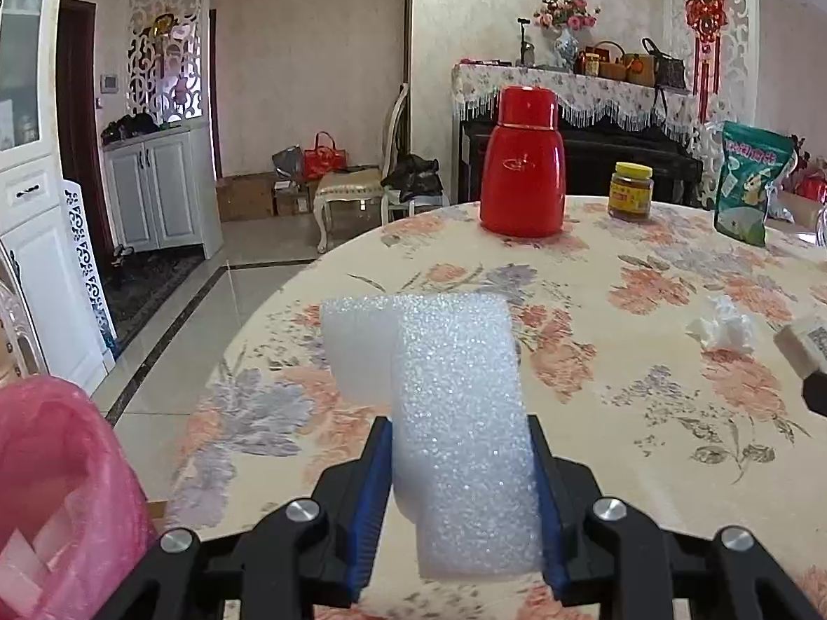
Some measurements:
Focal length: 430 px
the foam block at column 465, row 480 measured width:
4 cm
foreground pick, the tissue at column 725, row 328 vs the foam block at column 465, row 480:
The foam block
